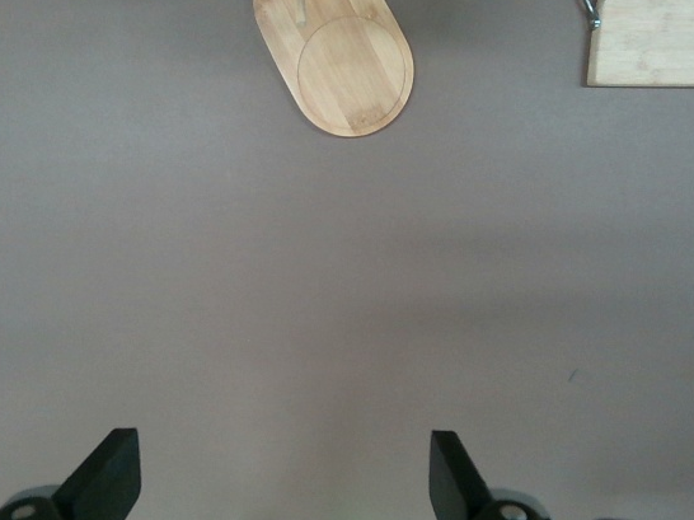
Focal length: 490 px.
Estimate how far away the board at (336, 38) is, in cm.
53.3
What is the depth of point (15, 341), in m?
0.622
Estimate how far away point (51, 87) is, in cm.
56.1
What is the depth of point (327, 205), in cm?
58.7
